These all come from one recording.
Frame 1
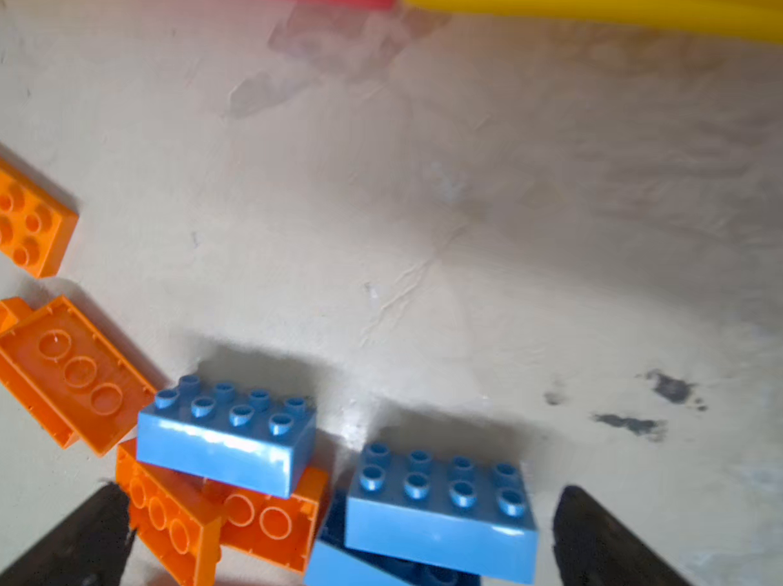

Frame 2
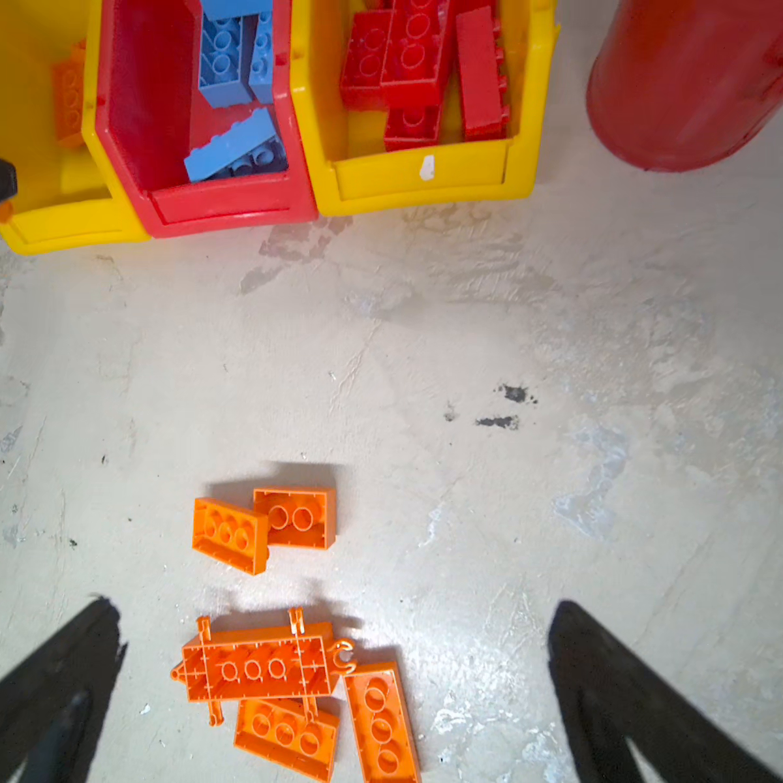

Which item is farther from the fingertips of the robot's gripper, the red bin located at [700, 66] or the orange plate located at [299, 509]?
red bin
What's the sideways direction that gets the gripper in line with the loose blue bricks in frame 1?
left
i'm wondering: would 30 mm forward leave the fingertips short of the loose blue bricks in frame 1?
Yep
